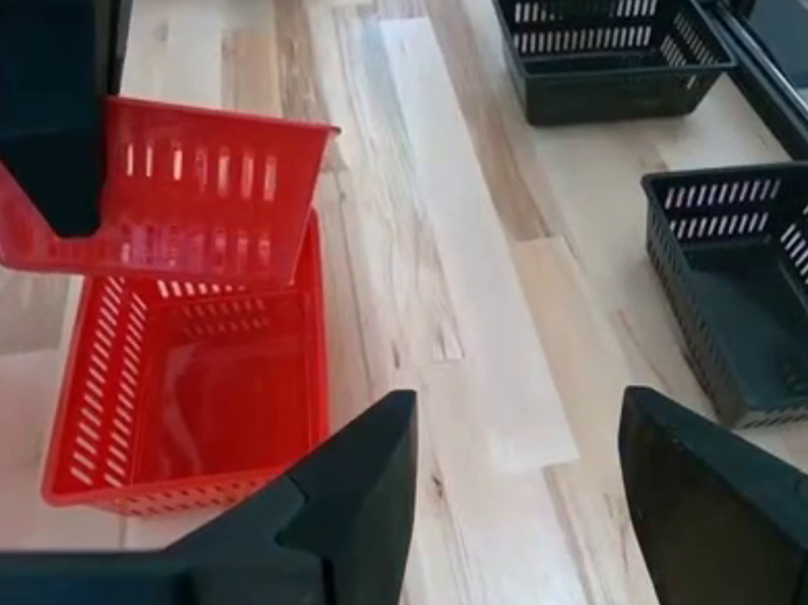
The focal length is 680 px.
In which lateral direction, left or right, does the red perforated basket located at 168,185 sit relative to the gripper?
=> left
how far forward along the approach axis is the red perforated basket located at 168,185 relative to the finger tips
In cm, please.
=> 10.8 centimeters
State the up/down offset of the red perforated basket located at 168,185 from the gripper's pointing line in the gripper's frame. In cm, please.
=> up by 1.8 centimeters
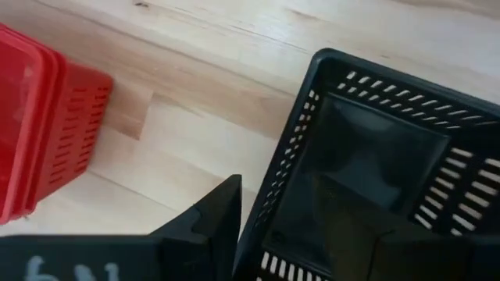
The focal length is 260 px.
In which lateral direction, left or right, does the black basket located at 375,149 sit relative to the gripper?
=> right
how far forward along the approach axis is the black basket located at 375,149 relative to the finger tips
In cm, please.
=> 6.3 centimeters
